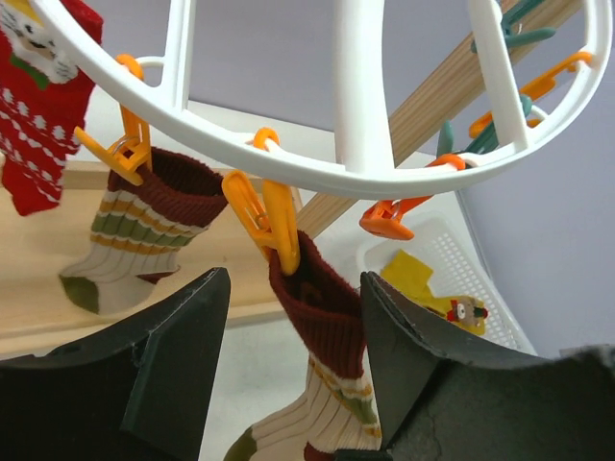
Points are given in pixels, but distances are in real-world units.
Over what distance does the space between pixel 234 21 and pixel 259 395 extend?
528mm

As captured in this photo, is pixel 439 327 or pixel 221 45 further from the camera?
pixel 221 45

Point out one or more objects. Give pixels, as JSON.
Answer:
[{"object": "orange clip", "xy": [274, 216]}, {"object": "maroon-cuffed striped sock", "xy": [332, 322]}]

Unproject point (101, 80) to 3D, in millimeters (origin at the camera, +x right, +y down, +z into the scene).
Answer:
(-64, -46, 119)

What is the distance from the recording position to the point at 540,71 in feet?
2.379

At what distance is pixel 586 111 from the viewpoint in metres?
0.725

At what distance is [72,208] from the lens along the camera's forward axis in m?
0.511

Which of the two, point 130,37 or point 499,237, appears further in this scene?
point 499,237

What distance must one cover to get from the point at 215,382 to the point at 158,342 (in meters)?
0.462

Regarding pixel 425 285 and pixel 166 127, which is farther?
pixel 425 285

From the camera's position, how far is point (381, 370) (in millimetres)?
109

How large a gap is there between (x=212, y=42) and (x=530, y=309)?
78.8 centimetres

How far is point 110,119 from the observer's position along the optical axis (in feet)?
1.939

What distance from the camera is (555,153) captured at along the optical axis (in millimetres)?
769

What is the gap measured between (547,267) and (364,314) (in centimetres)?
78.4

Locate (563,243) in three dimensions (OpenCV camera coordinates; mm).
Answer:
(510, 32, 740)

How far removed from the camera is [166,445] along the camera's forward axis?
3.43 inches

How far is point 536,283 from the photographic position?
78.0 cm
